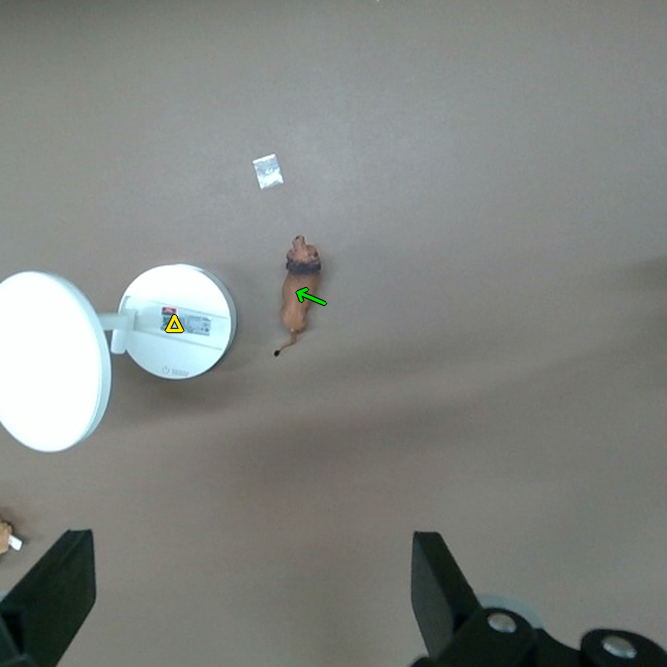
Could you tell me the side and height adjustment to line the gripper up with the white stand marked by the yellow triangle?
Left by 4.3 inches / up by 1.8 inches.
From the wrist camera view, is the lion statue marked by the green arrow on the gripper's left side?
No.
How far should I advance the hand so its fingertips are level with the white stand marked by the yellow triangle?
15.6 inches.
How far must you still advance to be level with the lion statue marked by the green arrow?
14.2 inches.
